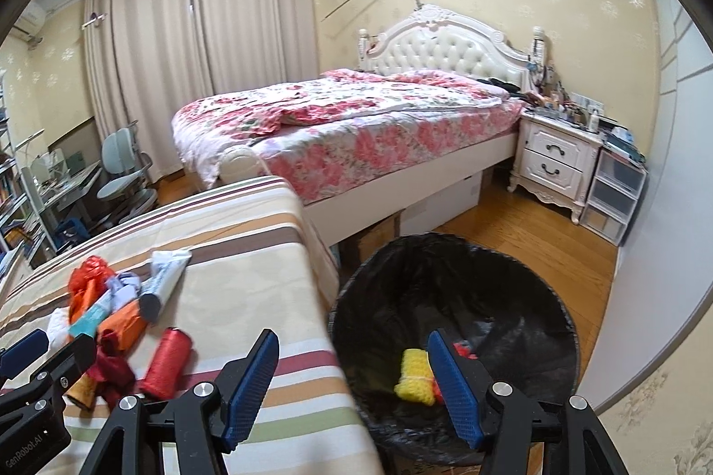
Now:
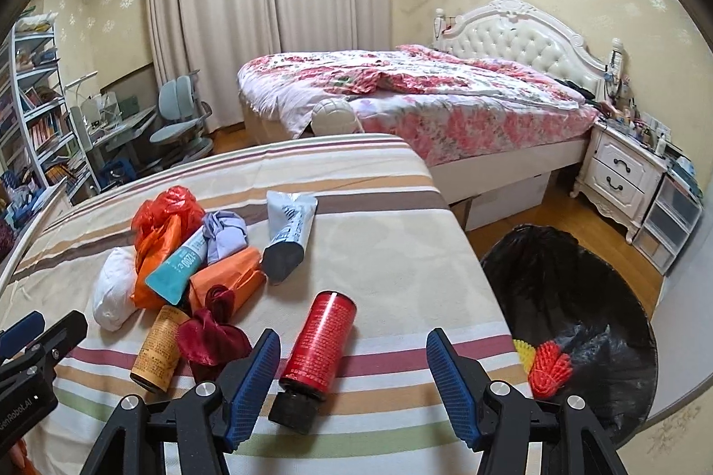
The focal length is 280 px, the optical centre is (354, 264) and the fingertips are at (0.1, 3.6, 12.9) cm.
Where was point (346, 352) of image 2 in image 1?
[187, 372]
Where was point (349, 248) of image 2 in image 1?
[205, 291]
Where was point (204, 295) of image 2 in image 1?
[105, 337]
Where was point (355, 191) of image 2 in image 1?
[222, 239]
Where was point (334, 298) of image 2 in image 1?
[174, 333]
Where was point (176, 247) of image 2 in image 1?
[91, 305]
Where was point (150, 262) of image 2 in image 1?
[75, 317]
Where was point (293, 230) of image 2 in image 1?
[154, 284]
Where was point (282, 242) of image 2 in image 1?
[144, 294]
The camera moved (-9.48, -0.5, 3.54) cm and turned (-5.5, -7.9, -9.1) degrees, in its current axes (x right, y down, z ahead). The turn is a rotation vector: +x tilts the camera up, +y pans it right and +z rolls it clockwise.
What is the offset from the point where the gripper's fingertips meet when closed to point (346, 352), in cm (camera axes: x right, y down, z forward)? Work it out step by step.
Match in image 1: (187, 372)
Lens distortion: too large to triangulate
Estimated depth ≈ 14.0 cm
Right of the camera ≈ -0.4 cm
Down from the camera ≈ 4.6 cm
Offset = (right, down, depth) - fingertips = (-0.4, 4.6, 14.0) - (0.1, 3.6, 12.9) = (-0.5, 1.0, 1.1) cm
Is that point where the fingertips would close? maybe
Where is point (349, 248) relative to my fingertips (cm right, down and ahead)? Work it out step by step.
Match in image 1: (205, 291)
Lens distortion: too large to triangulate
Estimated depth ≈ 19.4 cm
Right of the camera = (x - centre x) * depth / focal length = (349 - 354) * 19.4 / 280 = -0.3 cm
Down from the camera = (y - centre y) * depth / focal length = (248 - 264) * 19.4 / 280 = -1.1 cm
Offset = (right, down, depth) - fingertips = (-0.3, -1.1, 19.4) - (0.1, 3.6, 12.9) = (-0.4, -4.7, 6.5) cm
Is that point where the fingertips would close? no
